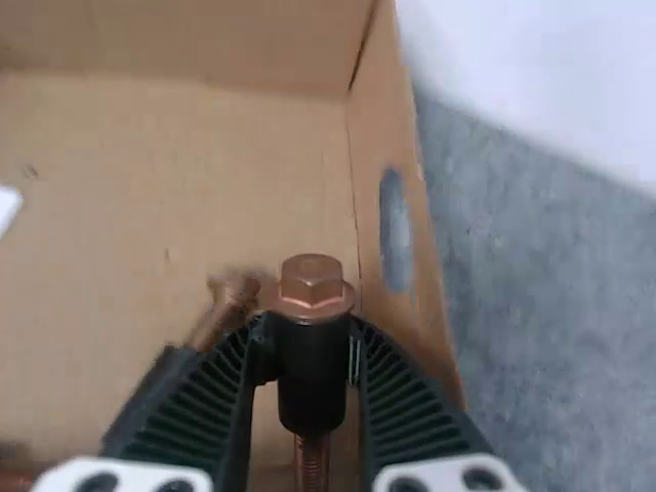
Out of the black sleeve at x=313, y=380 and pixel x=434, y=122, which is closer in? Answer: black sleeve at x=313, y=380
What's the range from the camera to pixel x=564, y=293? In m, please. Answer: 0.21
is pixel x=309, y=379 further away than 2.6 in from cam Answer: Yes
